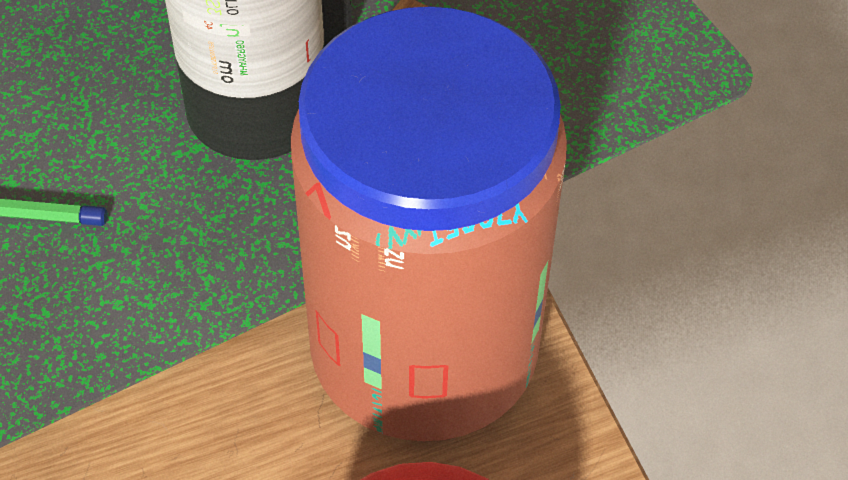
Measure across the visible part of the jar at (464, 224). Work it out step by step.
True size ≈ 8.2 cm
Edge pixels: (298, 224), (556, 224)
Size in the image = 556 - 298 = 258 px
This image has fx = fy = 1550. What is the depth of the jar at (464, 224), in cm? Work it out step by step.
Distance = focal length * true size / size in the image = 1550 * 8.2 / 258 = 49.3 cm
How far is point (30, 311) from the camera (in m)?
0.60
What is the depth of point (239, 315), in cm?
59.7
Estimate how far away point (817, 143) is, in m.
1.75
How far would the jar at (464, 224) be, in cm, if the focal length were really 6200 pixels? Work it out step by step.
Distance = focal length * true size / size in the image = 6200 * 8.2 / 258 = 197.1 cm
